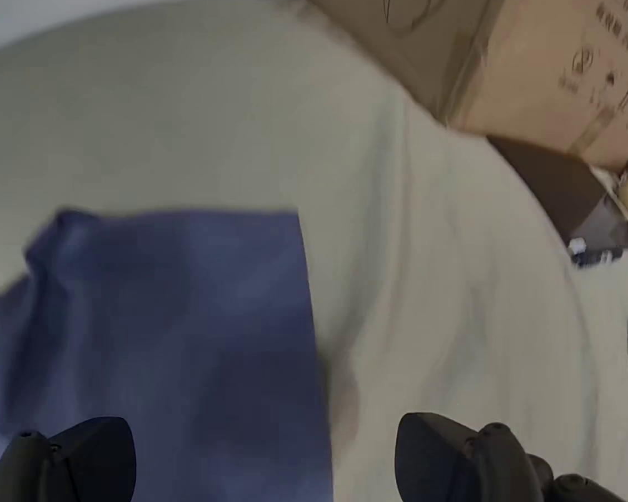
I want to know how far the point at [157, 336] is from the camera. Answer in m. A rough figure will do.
About 0.13 m
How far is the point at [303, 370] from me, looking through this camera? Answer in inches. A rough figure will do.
About 5 in
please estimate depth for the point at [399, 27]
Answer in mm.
About 335 mm
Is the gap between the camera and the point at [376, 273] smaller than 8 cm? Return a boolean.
False
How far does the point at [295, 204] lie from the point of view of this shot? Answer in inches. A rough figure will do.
About 8 in
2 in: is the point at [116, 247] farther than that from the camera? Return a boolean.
True
